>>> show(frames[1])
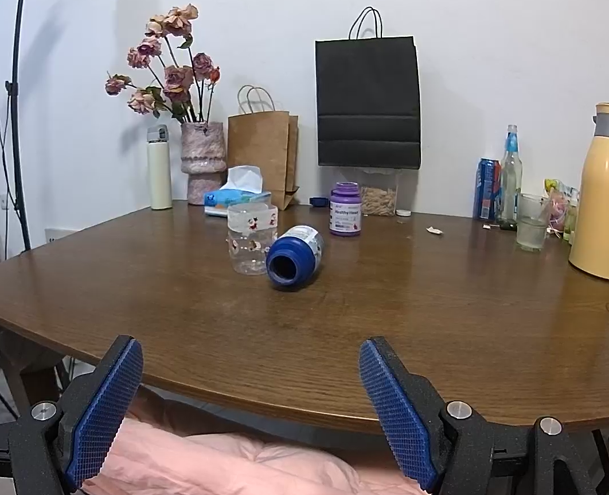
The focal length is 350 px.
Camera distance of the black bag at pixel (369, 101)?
About 77.9 cm
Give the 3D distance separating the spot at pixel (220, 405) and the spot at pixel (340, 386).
About 9.5 cm
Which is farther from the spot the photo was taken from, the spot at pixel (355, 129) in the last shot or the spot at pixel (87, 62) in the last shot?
The spot at pixel (87, 62) in the last shot
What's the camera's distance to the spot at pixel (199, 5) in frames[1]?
About 89.1 cm
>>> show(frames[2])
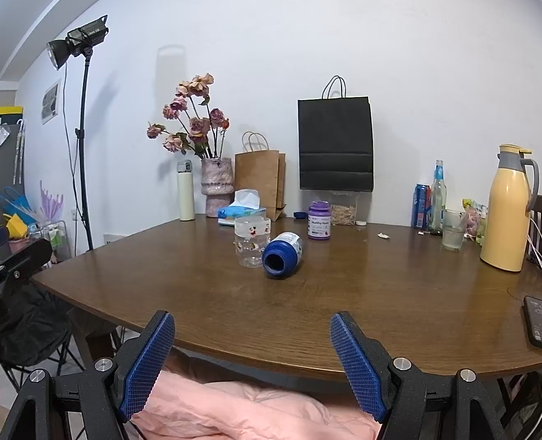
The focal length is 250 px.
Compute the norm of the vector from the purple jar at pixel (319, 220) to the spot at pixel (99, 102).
About 151.3 cm
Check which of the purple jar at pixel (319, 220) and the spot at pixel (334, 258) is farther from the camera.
The purple jar at pixel (319, 220)
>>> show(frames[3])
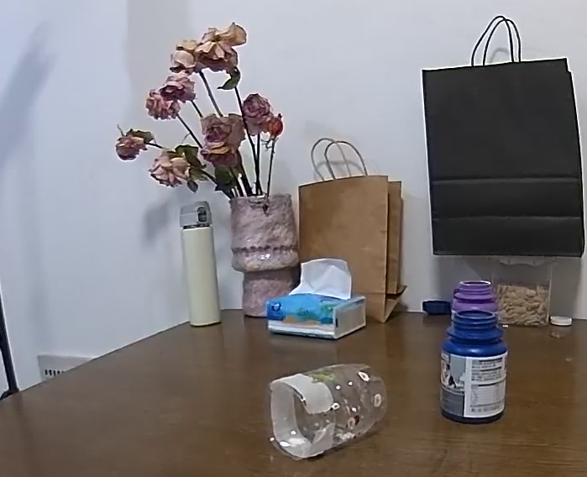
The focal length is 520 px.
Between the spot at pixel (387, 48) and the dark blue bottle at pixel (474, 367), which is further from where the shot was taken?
The spot at pixel (387, 48)
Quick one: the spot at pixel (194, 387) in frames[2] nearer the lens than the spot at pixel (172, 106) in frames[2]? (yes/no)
Yes
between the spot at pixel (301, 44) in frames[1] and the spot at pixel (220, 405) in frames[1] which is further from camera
The spot at pixel (301, 44) in frames[1]
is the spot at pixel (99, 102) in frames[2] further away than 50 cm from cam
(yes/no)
Yes
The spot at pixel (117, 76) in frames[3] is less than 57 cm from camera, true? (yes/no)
No
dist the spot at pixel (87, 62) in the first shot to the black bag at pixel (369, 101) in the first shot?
About 106.0 cm
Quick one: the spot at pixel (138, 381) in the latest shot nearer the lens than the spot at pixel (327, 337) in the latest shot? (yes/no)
Yes
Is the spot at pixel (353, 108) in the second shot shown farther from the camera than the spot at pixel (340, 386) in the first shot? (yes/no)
Yes
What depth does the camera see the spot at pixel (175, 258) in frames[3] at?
About 122.2 cm
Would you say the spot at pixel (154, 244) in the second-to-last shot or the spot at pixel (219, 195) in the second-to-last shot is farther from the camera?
The spot at pixel (219, 195) in the second-to-last shot
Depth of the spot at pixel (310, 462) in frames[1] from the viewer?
About 25.4 cm
